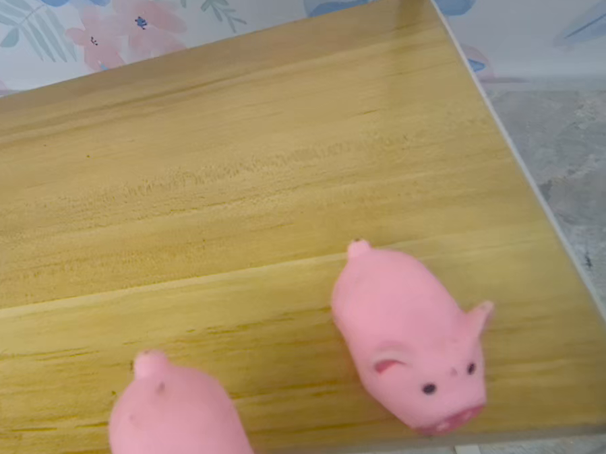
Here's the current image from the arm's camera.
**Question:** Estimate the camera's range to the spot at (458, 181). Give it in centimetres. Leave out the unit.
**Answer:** 18

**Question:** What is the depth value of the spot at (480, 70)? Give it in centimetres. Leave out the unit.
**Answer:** 48

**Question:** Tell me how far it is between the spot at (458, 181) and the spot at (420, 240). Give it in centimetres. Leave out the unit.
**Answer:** 3

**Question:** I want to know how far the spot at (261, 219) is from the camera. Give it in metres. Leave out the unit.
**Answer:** 0.18

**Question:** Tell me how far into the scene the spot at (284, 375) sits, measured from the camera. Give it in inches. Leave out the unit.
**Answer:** 6

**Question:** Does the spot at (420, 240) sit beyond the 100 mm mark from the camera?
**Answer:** Yes

